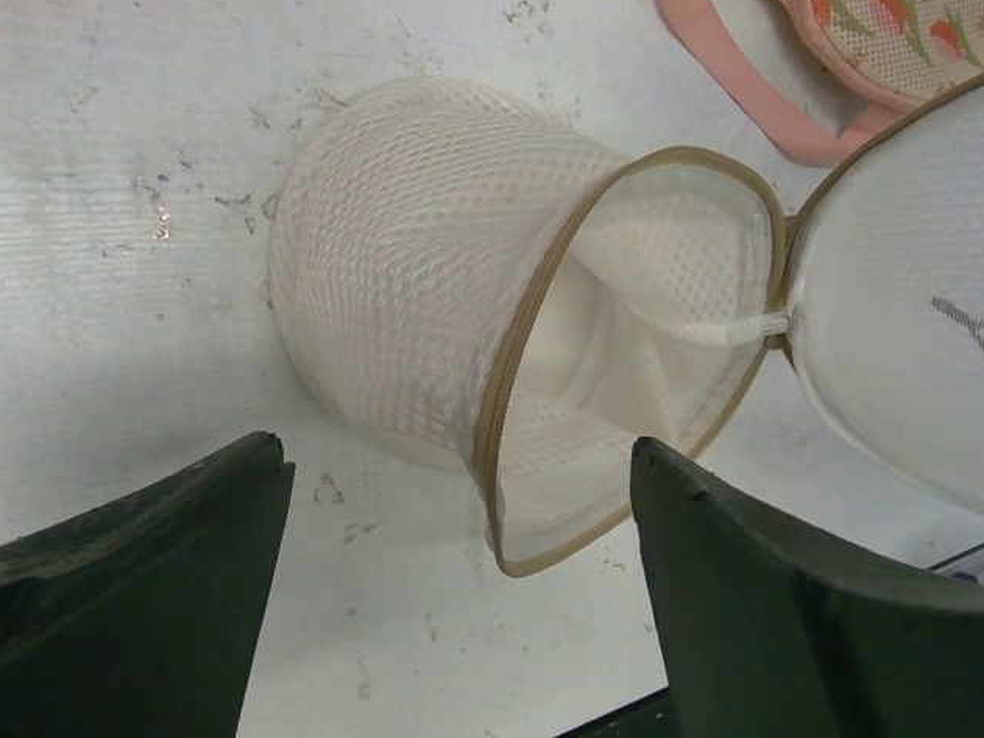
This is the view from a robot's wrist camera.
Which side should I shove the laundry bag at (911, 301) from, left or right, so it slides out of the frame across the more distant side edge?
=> Right.
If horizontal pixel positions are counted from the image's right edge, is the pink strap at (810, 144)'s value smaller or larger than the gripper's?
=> Smaller.
